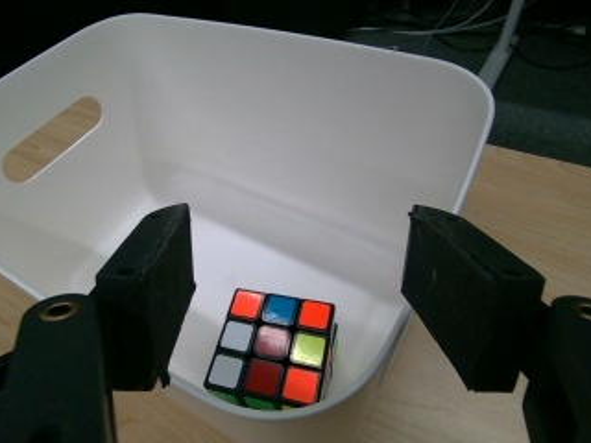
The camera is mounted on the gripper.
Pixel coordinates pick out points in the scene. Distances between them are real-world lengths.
### What's the as-the-crow-flies distance from the point at (48,329) to the point at (329,242)?
approx. 25.5 cm

### What's the as-the-crow-flies distance from the point at (47,128) to the point at (477,179)?
approx. 45.8 cm

### What's the as-the-crow-flies distance from the point at (543,93) to the point at (120,414)?
approx. 161.3 cm

### Depth of the point at (543,93) from the viewer?
approx. 141.9 cm

### Do you think the point at (477,179) or the point at (48,329) is closer to the camera?
the point at (48,329)

### depth of the point at (120,414)
approx. 24.3 cm

### How far off is the point at (329,242) from whoever took this picture?
approx. 30.7 cm

